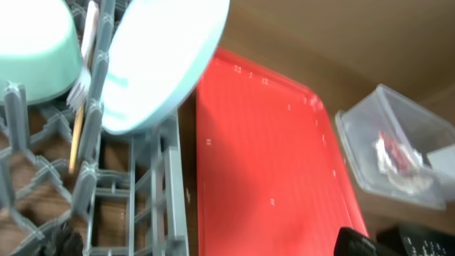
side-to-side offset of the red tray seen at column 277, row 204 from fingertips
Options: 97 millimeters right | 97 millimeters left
97 millimeters right
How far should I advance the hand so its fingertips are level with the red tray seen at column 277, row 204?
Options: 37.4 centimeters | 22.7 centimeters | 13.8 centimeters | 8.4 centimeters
22.7 centimeters
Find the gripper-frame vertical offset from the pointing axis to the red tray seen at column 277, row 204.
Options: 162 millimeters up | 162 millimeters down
162 millimeters down
